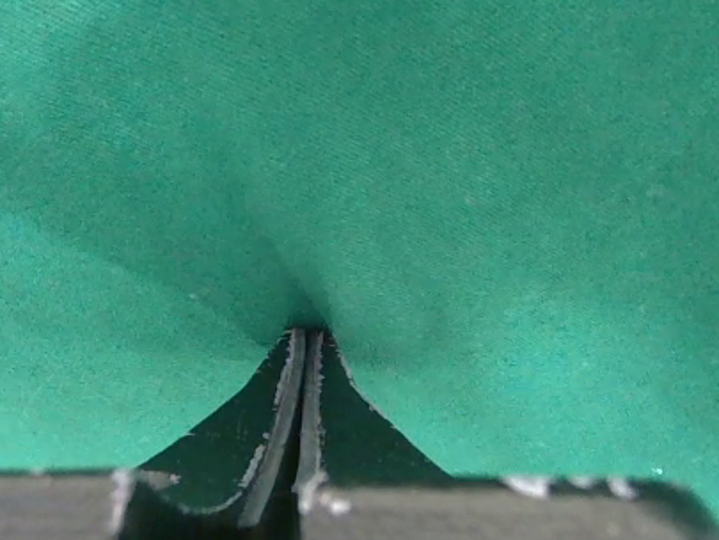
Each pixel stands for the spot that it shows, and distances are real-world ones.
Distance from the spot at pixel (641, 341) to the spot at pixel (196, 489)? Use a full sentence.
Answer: The straight-line distance between the spot at pixel (196, 489) and the spot at pixel (641, 341) is 10 cm.
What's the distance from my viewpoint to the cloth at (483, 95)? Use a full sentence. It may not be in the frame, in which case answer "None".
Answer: The estimated depth of the cloth at (483, 95) from the camera is 10 cm.
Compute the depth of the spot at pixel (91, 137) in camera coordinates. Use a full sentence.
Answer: From the lens, the spot at pixel (91, 137) is about 11 cm away.
